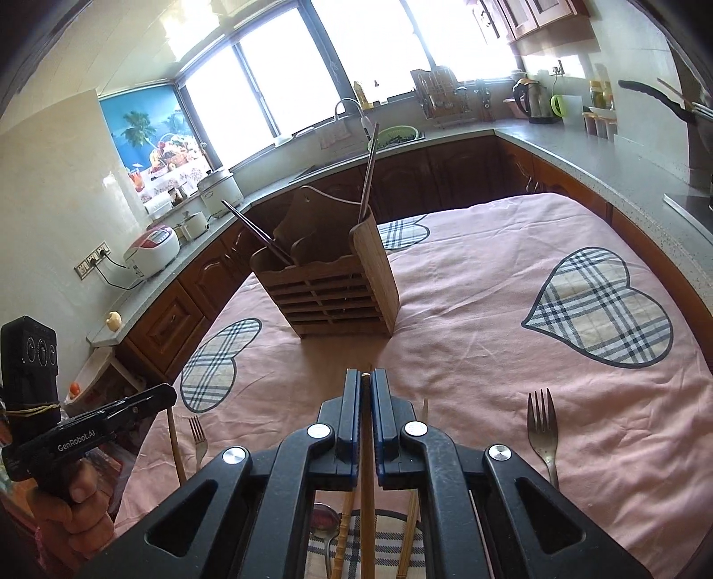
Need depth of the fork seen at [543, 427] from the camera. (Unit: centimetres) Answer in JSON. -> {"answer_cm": 16.2}
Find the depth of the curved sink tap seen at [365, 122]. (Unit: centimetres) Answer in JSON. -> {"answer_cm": 136.4}
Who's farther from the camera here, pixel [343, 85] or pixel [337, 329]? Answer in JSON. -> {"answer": "pixel [343, 85]"}
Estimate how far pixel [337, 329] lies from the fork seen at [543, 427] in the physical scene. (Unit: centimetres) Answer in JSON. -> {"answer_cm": 24.6}
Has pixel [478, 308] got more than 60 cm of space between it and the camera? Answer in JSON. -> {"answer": false}
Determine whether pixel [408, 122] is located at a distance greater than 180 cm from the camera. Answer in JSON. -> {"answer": false}
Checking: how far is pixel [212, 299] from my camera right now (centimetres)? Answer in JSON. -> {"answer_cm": 111.9}
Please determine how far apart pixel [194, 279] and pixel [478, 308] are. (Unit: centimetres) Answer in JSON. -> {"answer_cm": 114.1}
